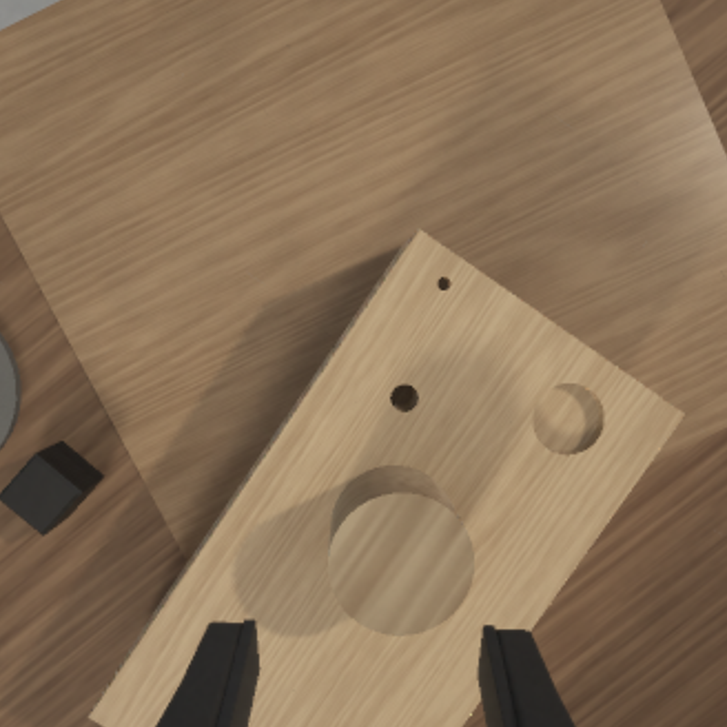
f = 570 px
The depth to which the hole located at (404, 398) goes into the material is 1.6 cm.
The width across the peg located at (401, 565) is 4.5 cm.
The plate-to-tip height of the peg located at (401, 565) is 3.0 cm.
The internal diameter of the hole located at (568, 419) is 2.6 cm.
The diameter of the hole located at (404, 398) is 1.0 cm.
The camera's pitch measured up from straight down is 6 degrees.
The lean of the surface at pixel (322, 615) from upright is 90 degrees.
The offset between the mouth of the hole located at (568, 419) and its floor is 0.5 cm.
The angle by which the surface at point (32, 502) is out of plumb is 90 degrees.
